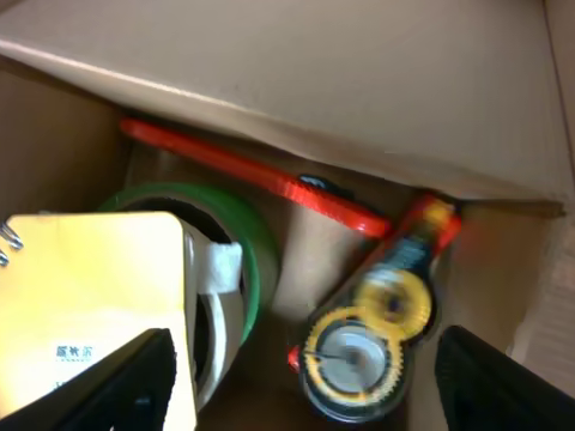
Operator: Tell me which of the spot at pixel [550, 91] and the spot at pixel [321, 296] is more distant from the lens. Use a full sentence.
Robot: Comparing the spot at pixel [321, 296] and the spot at pixel [550, 91], the more distant object is the spot at pixel [321, 296].
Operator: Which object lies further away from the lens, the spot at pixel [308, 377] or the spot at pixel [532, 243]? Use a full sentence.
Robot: Comparing the spot at pixel [308, 377] with the spot at pixel [532, 243], the object at greater depth is the spot at pixel [308, 377].
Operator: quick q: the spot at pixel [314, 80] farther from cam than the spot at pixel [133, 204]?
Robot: no
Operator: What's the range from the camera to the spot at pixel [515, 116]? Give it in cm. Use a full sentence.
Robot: The camera's distance to the spot at pixel [515, 116] comes out to 11.7 cm.
